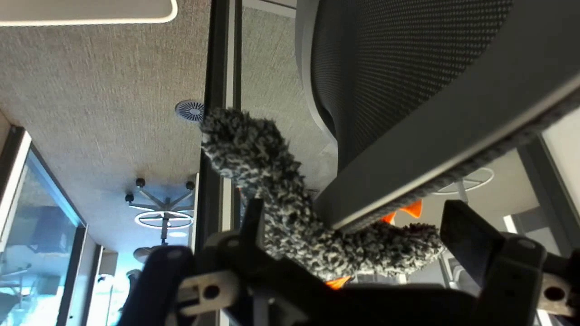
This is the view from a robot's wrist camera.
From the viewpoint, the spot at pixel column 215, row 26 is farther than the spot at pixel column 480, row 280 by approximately 95.8 centimetres.
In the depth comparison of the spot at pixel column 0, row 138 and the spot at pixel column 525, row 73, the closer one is the spot at pixel column 525, row 73.
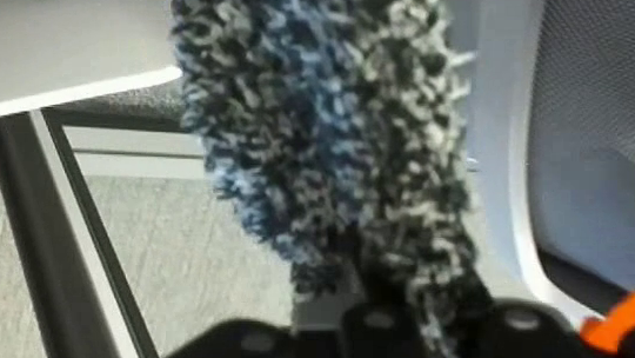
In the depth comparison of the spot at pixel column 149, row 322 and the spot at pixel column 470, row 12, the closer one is the spot at pixel column 470, row 12.
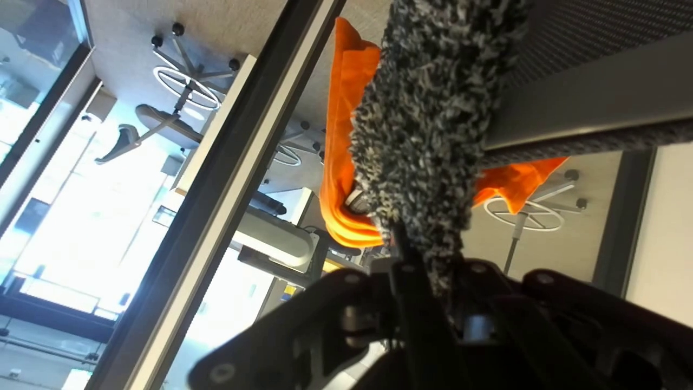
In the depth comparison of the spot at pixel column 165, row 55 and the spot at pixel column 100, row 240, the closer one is the spot at pixel column 165, row 55.
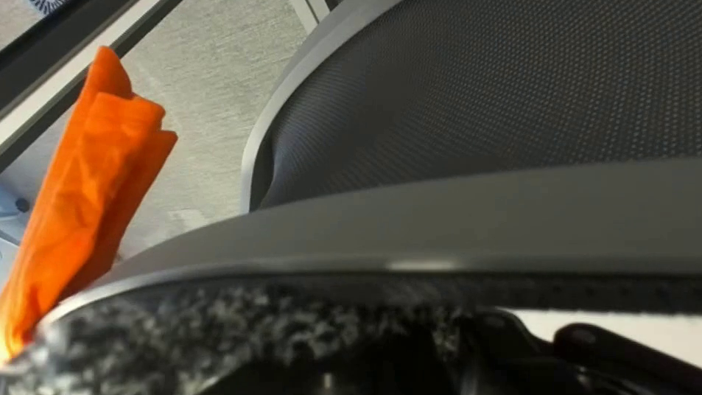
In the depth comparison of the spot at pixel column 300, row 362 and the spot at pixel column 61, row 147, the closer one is the spot at pixel column 300, row 362.
